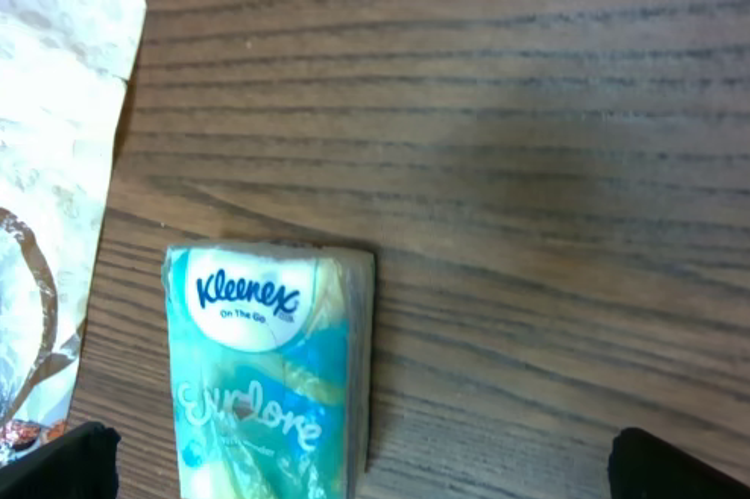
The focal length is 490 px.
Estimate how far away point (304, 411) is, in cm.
12.2
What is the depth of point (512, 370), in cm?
13.5
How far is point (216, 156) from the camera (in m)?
0.15
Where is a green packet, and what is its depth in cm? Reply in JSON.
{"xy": [269, 302], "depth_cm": 12.0}
